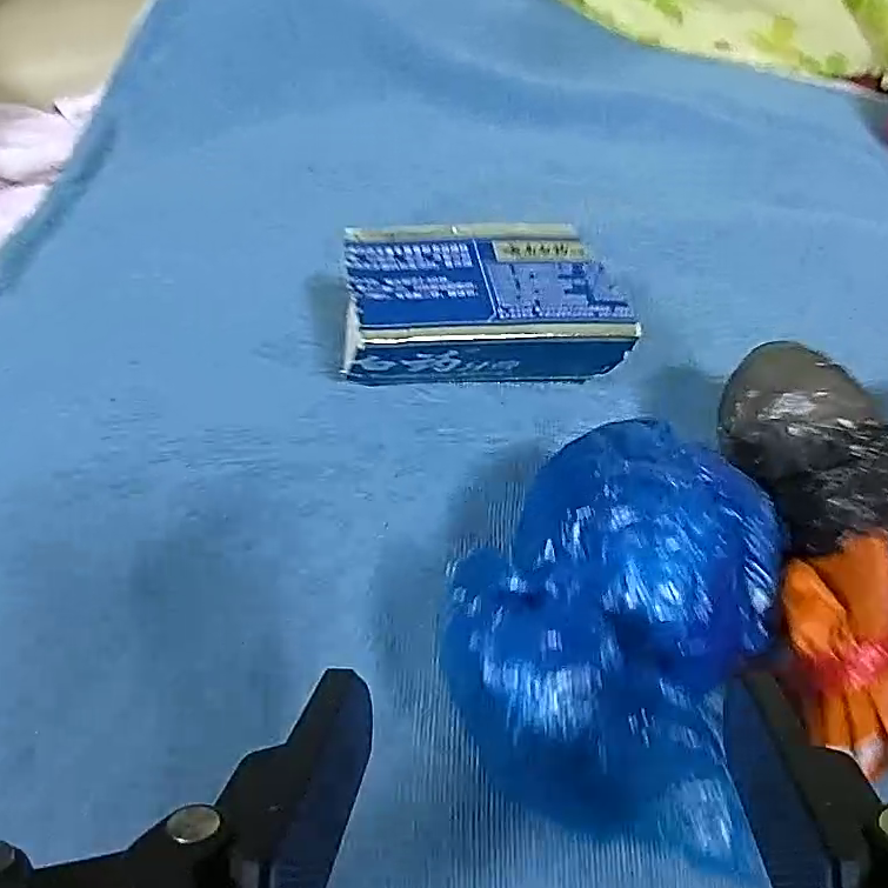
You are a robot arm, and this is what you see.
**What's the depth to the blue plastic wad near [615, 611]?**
5.9in.

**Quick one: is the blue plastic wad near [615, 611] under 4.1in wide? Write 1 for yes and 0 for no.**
1

